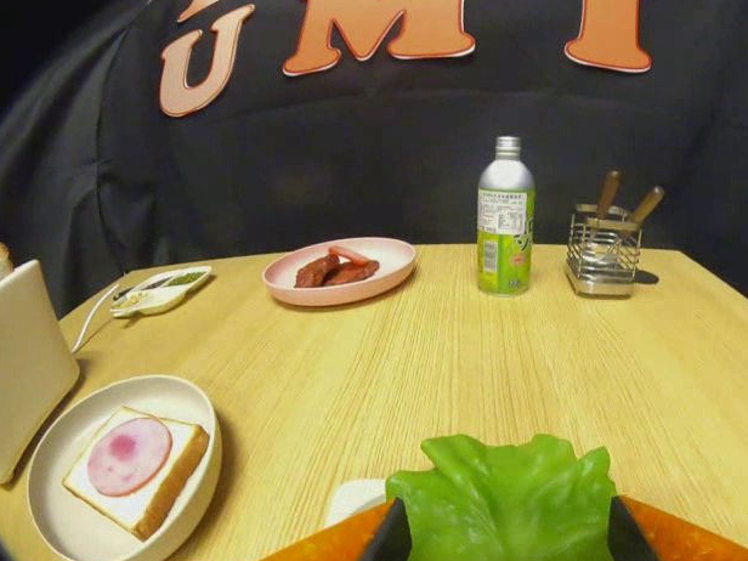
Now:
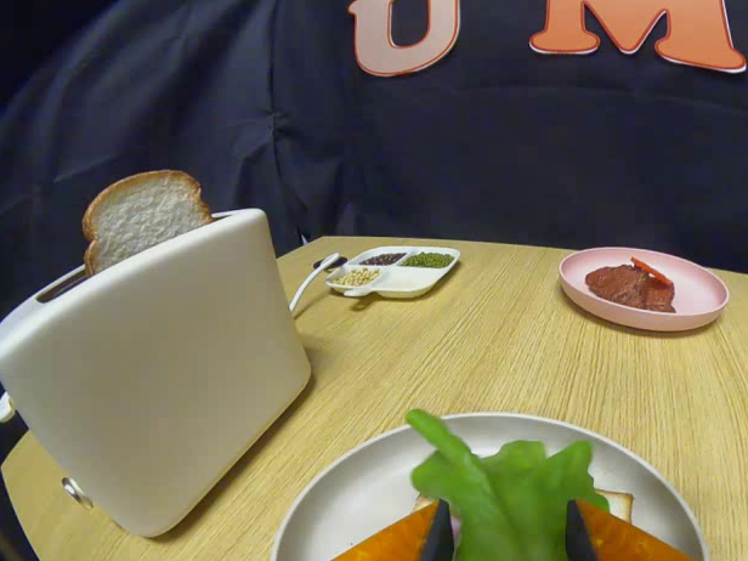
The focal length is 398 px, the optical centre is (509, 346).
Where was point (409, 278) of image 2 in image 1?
[163, 296]
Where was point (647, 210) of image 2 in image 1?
[385, 202]
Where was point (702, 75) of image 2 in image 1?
[434, 65]
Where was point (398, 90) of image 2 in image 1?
[187, 127]
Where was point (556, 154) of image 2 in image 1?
[304, 165]
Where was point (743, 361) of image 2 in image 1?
[404, 320]
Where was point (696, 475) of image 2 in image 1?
[286, 418]
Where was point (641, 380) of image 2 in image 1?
[290, 348]
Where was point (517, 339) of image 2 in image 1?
[217, 330]
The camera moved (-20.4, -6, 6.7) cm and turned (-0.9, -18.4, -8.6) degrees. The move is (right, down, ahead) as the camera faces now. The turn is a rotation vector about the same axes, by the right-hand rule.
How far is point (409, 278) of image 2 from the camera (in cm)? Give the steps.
Same point in image 1: (163, 296)
Lens distortion: too large to triangulate
Depth ≈ 48.4 cm
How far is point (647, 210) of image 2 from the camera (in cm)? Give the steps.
Same point in image 1: (385, 202)
Lens distortion: too large to triangulate
Depth ≈ 63.8 cm
